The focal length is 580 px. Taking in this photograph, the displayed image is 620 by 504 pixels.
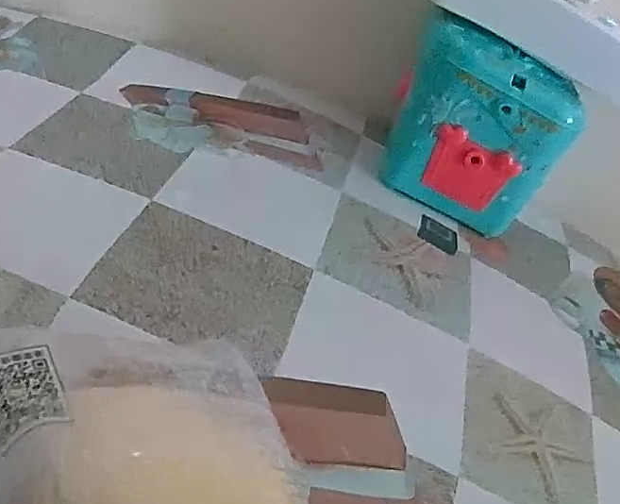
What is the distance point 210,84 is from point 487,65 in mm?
149

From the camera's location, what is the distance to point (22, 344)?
96 mm

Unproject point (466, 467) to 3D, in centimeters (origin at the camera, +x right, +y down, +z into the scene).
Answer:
(5.4, 6.7, 17.7)

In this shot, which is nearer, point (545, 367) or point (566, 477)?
point (566, 477)

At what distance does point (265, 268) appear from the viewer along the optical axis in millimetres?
210

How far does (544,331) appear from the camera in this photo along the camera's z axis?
9.86 inches

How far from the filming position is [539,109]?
0.775 ft

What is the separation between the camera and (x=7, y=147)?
0.708ft

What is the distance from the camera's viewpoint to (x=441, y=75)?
246 millimetres

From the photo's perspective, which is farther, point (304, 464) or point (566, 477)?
point (566, 477)

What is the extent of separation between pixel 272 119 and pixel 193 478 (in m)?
0.23

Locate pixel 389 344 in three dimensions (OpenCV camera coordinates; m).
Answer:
(0.029, 0.032, 0.204)

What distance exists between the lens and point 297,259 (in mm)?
220

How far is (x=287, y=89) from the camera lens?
333mm

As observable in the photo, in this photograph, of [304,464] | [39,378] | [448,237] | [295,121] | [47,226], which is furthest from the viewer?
[295,121]

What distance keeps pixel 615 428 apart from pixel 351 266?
0.14 meters

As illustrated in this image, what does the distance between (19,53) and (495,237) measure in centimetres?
26.9

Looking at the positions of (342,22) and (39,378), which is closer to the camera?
(39,378)

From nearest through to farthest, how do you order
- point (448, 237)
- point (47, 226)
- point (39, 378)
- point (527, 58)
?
point (39, 378), point (47, 226), point (527, 58), point (448, 237)

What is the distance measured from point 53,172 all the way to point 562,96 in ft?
0.72

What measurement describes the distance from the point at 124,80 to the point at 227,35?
0.08m

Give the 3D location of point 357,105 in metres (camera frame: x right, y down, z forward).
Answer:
(0.031, -0.087, 0.338)

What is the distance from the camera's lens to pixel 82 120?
24.6 centimetres
